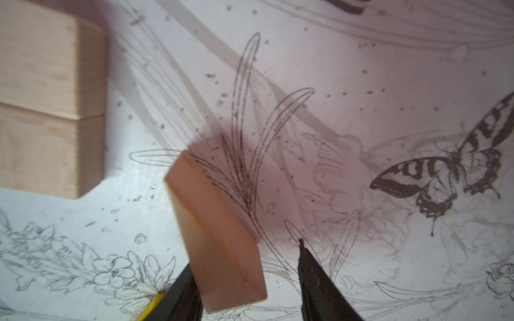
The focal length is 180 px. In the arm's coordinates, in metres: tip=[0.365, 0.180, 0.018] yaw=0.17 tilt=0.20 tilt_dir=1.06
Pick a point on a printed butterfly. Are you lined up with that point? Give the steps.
Printed butterfly: pixel (427, 176)
Where the gripper would land: (254, 260)
Gap right in the image ≈ 0.101 m
Gap up in the image ≈ 0.037 m
Image right, in the arm's axes = (cos(yaw), sin(yaw)) = (cos(0.17), sin(0.17)) = (0.986, 0.169)
Image up, in the arm's axes = (-sin(yaw), cos(yaw)) = (-0.169, 0.986)
Move = gap right × image right + gap up × image up = 0.101 × (0.986, 0.169) + 0.037 × (-0.169, 0.986) = (0.093, 0.054) m
Goal = tip + move = (0.365, 0.180) + (0.093, 0.054) = (0.458, 0.234) m
Distance to move = √(0.093² + 0.054²) = 0.108 m
Lined up (within 0.02 m)? 0.108 ≥ 0.02, so no
